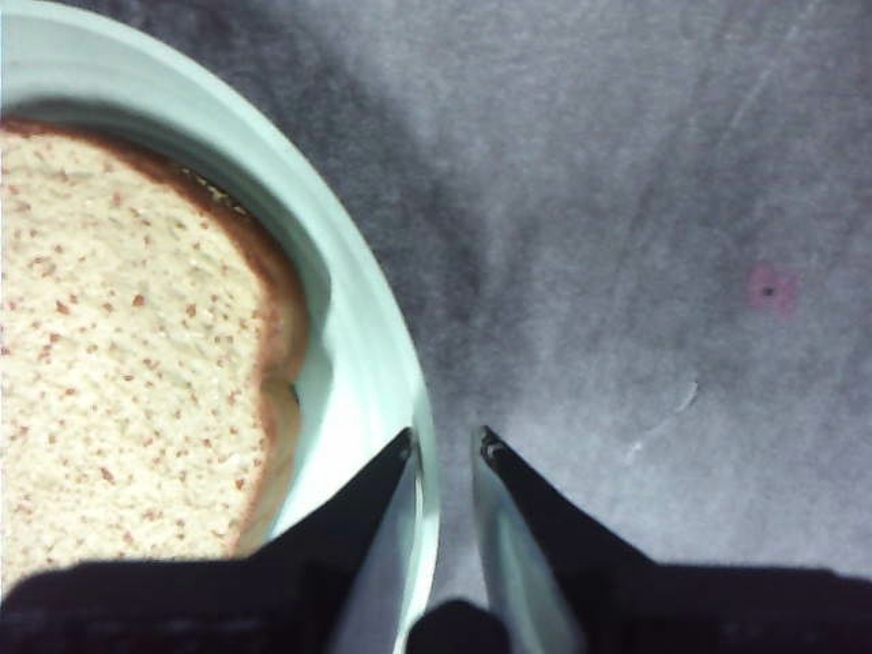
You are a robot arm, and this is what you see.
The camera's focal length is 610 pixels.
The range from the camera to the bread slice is 5.4 inches.
